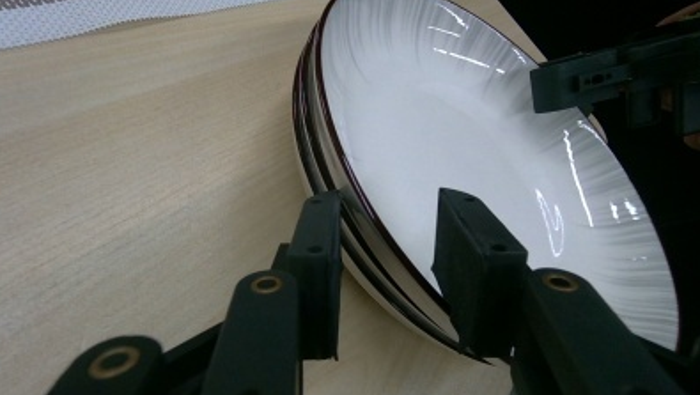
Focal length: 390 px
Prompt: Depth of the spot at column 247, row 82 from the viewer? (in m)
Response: 0.171

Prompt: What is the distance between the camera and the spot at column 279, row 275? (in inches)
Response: 2.7

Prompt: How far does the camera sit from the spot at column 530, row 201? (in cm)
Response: 21.6

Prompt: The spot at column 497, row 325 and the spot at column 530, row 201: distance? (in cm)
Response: 16.3

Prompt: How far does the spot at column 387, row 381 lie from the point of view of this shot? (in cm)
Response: 14.3

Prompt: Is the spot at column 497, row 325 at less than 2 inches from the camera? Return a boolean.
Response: false

